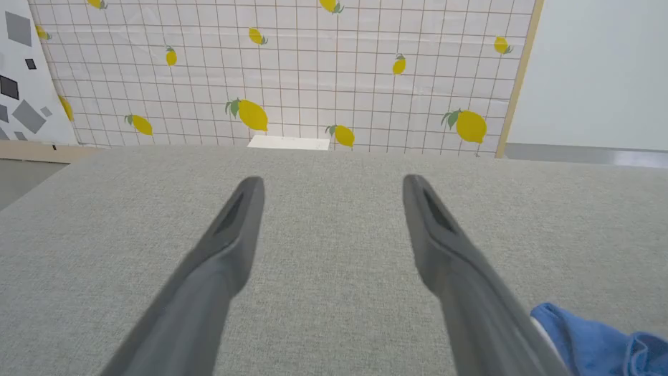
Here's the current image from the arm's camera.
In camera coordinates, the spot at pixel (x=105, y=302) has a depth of 25 cm.
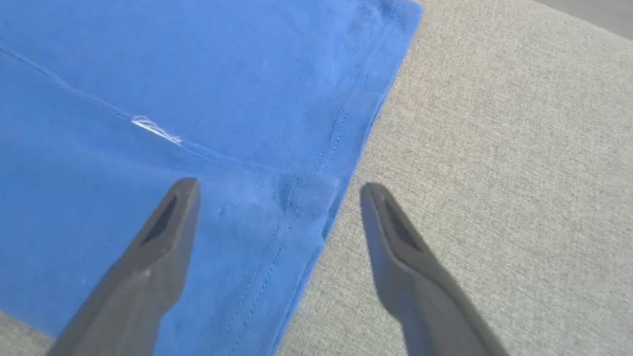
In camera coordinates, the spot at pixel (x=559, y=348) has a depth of 18 cm.
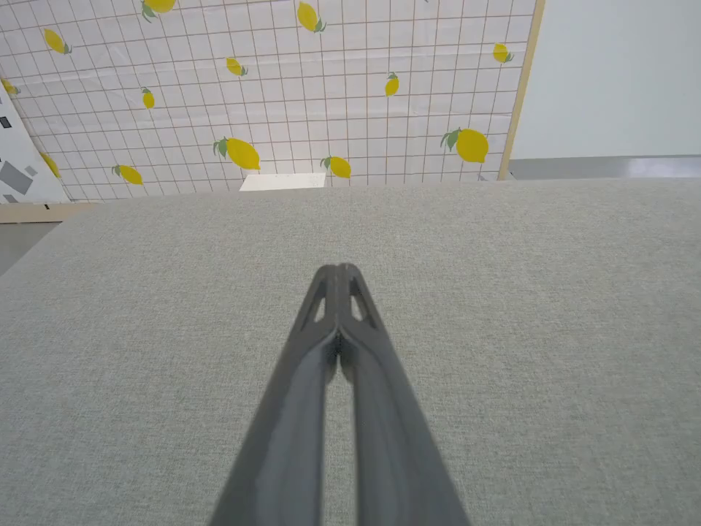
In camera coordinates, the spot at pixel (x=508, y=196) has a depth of 42 cm.
